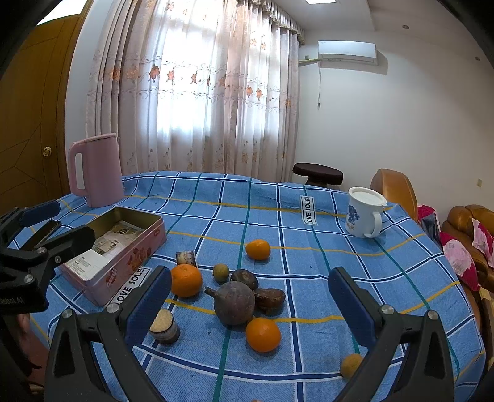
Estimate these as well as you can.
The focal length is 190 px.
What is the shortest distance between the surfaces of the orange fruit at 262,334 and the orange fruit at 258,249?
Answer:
0.133 m
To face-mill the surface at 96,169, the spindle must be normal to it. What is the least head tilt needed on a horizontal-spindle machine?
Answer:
3 degrees
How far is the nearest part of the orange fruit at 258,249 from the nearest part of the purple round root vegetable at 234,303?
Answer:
0.105 m
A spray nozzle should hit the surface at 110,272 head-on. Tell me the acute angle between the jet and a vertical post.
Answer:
85 degrees
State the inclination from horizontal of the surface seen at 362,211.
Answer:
83 degrees
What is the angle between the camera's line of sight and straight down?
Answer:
68 degrees
